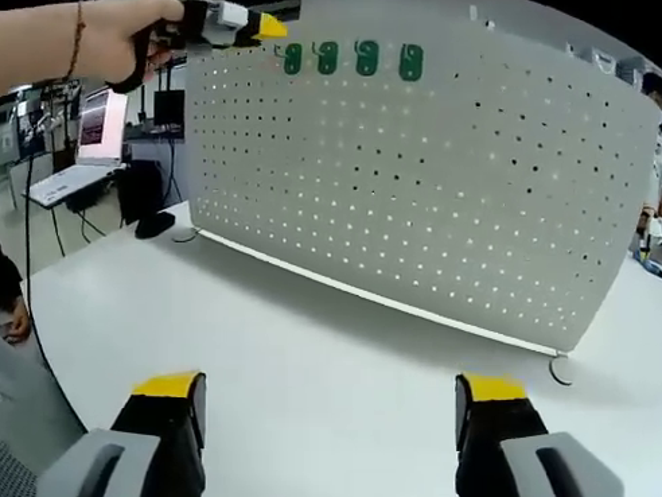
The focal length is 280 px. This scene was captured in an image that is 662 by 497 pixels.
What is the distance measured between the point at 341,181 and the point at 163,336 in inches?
11.75

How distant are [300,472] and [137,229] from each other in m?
0.55

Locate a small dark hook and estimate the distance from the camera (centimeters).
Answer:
(555, 373), 26.8 centimeters

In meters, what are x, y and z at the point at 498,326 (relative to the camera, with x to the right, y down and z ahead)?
(0.227, 0.106, 0.327)

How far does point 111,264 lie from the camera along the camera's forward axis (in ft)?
1.32

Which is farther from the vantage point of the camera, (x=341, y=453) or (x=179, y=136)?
(x=179, y=136)

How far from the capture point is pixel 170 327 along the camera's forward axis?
309 mm

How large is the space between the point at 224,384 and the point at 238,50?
17.56 inches

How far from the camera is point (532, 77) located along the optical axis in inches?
7.86

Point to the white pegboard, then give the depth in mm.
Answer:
[417,167], 303 mm

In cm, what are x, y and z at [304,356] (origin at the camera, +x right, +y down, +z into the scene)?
(-2.9, 12.2, 30.4)

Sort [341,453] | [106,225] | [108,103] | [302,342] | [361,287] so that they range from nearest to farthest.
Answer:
[341,453]
[302,342]
[361,287]
[108,103]
[106,225]

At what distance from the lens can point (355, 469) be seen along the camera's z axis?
0.19 meters

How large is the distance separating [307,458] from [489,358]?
0.827 feet

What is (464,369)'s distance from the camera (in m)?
0.29

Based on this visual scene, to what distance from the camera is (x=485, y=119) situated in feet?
0.81

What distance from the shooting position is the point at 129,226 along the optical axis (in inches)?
21.18

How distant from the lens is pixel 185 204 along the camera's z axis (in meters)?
0.67

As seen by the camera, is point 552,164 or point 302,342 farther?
point 302,342

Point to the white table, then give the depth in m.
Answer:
(323, 411), 0.242 m
